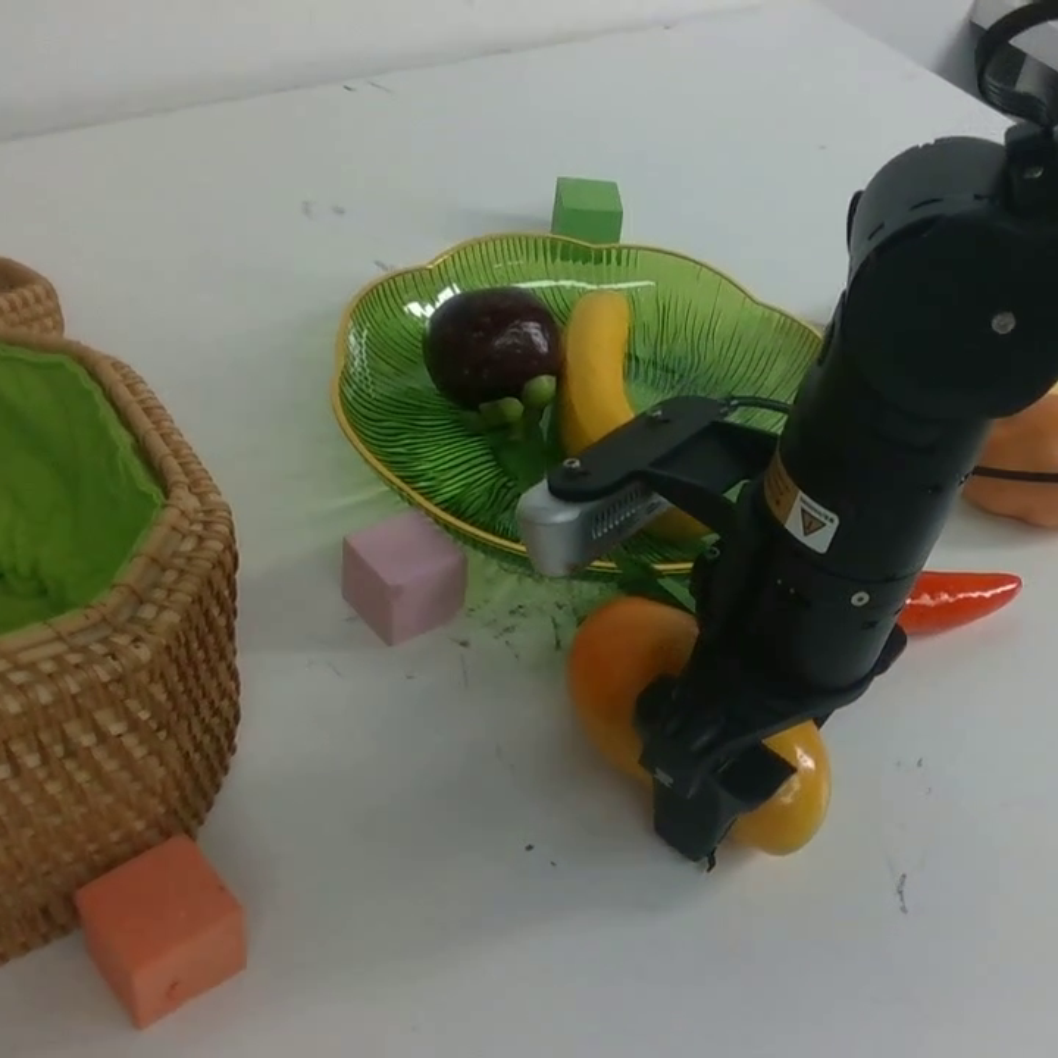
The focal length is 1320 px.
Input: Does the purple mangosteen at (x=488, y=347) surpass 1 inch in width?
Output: Yep.
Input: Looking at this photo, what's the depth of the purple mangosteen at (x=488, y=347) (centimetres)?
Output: Around 58.3 centimetres.
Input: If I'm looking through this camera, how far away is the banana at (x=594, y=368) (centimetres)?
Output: About 60.4 centimetres from the camera.
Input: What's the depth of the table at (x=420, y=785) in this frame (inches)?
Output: 19.0 inches, roughly.
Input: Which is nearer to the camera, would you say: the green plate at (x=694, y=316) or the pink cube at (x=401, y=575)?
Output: The pink cube.
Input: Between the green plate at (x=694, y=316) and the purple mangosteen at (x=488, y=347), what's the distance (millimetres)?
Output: Estimated: 135 millimetres.
